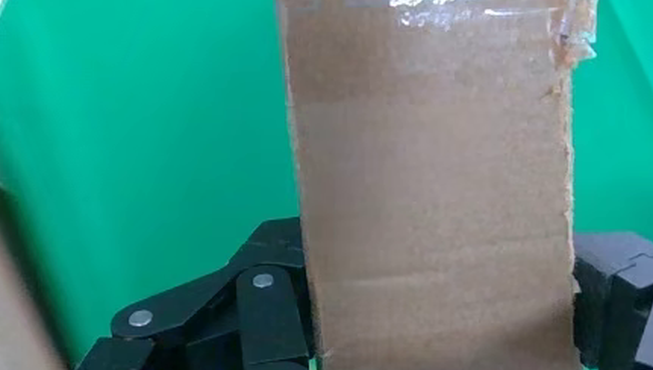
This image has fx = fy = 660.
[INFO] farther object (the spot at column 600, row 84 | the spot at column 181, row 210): The spot at column 600, row 84
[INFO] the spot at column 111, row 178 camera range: 50 cm
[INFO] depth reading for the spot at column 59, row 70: 50 cm
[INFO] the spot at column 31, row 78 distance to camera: 49 cm
